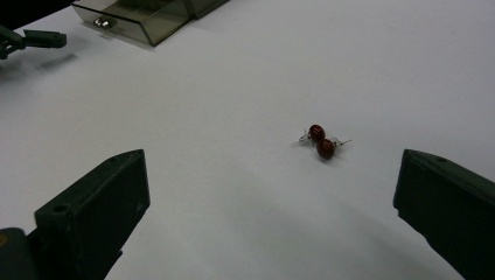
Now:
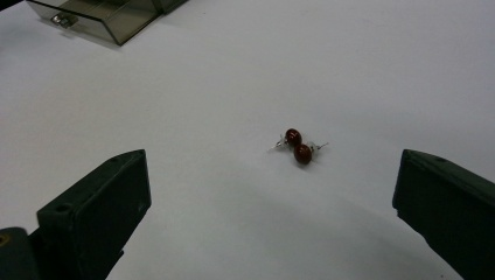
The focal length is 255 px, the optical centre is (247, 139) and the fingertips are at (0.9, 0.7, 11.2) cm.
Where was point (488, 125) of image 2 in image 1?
out of view
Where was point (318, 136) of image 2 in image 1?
[342, 133]
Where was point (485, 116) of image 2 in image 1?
out of view
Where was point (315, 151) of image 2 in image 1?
[338, 146]
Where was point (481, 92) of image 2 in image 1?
out of view
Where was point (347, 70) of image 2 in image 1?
[372, 73]
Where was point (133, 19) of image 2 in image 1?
[167, 23]
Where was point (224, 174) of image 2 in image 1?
[247, 165]
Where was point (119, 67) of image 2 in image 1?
[151, 66]
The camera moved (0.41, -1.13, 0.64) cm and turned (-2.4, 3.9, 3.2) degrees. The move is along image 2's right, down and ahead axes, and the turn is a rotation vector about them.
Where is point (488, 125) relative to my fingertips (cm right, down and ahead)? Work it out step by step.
Same point in image 1: out of view, so can't triangulate
Depth ≈ 13.5 cm
Right of the camera ≈ 12.9 cm
Down from the camera ≈ -0.8 cm
Offset = (right, down, depth) - fingertips = (12.9, -0.8, 13.5) - (0.9, 0.7, 11.2) = (12.0, -1.5, 2.3) cm
Is that point where the fingertips would close? no
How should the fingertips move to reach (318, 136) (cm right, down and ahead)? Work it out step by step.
Same point in image 1: (342, 133)
Lens distortion: small
Corrected for the turn = (342, 133) rotated by (2.4, -3.9, -3.2) degrees = (322, 118)
Parallax in y = 118 - 136 = -18 px
Pixels from centre = 118 - 139 = -21 px
Depth = (focal length · move down - pixels from centre · move ahead) / parallax = (255 · (-1.13) - (-21) · 0.64) / (-18) = (-288.15 - (-13.44)) / (-18) = -274.71 / (-18) = 15.3 cm
Right of the camera = (x - centre x) · depth / focal length = (318 - 247) · 15.3 / 255 = 4.3 cm
Down from the camera = (y - centre y) · depth / focal length = (136 - 139) · 15.3 / 255 = -0.2 cm
Offset = (right, down, depth) - fingertips = (4.3, -0.2, 15.3) - (0.9, 0.7, 11.2) = (3.4, -0.9, 4.1) cm
Is that point where the fingertips would close? no
